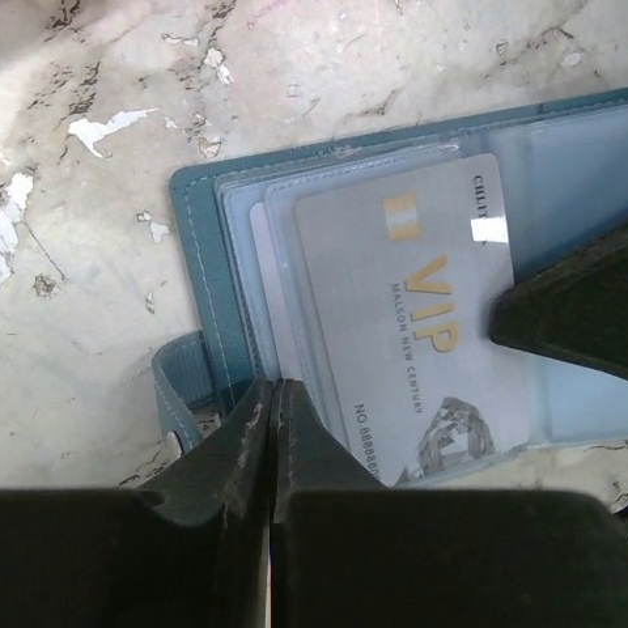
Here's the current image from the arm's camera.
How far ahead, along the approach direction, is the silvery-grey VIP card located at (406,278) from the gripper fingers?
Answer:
approximately 0.023 metres
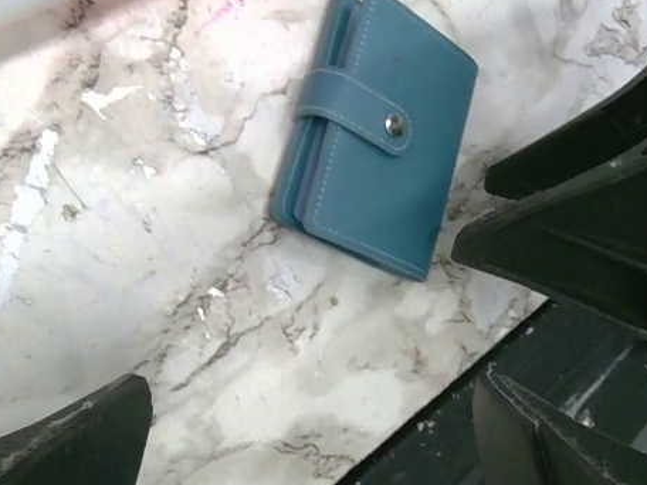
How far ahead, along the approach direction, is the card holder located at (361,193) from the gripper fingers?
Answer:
approximately 0.111 metres
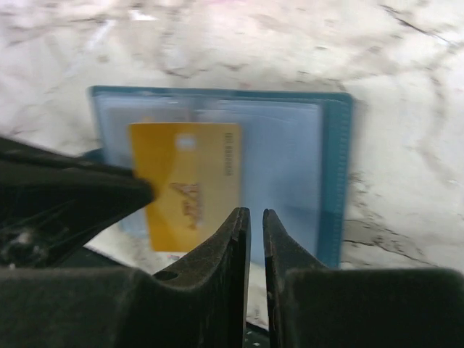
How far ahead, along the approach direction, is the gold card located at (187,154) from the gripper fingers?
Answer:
approximately 0.029 metres
